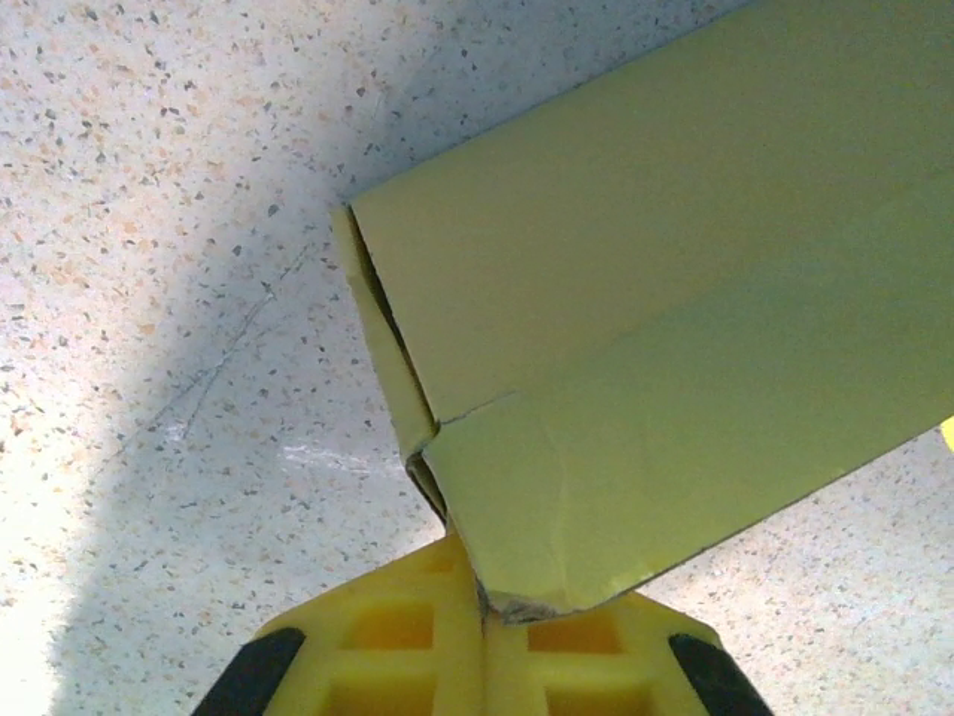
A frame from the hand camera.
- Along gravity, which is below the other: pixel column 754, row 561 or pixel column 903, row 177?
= pixel column 754, row 561
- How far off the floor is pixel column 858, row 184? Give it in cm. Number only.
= 12
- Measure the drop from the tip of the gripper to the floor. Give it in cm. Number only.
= 14
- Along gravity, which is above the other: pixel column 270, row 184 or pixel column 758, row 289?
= pixel column 758, row 289
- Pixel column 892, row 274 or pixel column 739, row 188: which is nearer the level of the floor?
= pixel column 739, row 188
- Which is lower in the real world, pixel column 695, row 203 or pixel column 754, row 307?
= pixel column 695, row 203
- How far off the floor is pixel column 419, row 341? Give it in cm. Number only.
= 11
